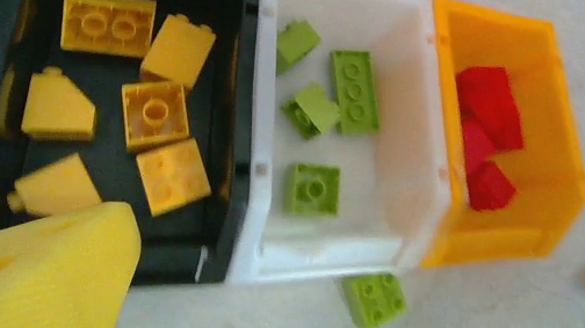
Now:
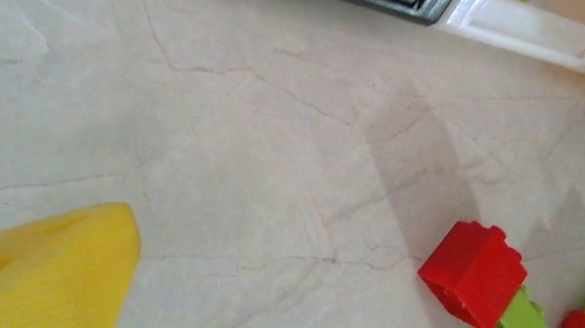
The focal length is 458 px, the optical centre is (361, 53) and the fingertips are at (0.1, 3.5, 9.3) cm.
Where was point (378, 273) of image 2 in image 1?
out of view
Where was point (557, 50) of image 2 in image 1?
[368, 265]
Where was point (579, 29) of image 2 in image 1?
[384, 243]
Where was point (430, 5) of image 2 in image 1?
[209, 272]
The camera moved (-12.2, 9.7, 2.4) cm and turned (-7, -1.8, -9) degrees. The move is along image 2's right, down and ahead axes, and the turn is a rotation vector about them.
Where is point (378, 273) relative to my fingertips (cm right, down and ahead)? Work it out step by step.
Match in image 1: out of view, so can't triangulate
Depth ≈ 23.3 cm
Right of the camera = (x - centre x) * depth / focal length = (378 - 361) * 23.3 / 458 = 0.9 cm
Down from the camera = (y - centre y) * depth / focal length = (273 - 53) * 23.3 / 458 = 11.2 cm
Offset = (right, down, depth) - fingertips = (0.9, 11.2, 23.3) - (0.1, 3.5, 9.3) = (0.8, 7.7, 14.0) cm
Would closing now pinch that exact spot? no
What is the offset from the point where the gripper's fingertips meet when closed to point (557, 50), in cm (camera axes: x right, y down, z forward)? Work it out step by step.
Match in image 1: (368, 265)
Lens distortion: small
With the camera's turn undone = (368, 265) rotated by (7, 1.8, 9) degrees = (354, 200)
Disparity in x = 354 - 557 = -203 px
Pixels from centre = 354 - 361 = -7 px
Depth = (focal length * move right - pixels from centre * move ahead) / disparity = (458 * (-12.2) - (-7) * 2.4) / (-203) = (-5587.6 - (-16.8)) / (-203) = -5570.8 / (-203) = 27.4 cm
Right of the camera ≈ 11.9 cm
Down from the camera ≈ -0.2 cm
Offset = (right, down, depth) - fingertips = (11.9, -0.2, 27.4) - (0.1, 3.5, 9.3) = (11.8, -3.7, 18.1) cm
Would closing now pinch that exact spot? no
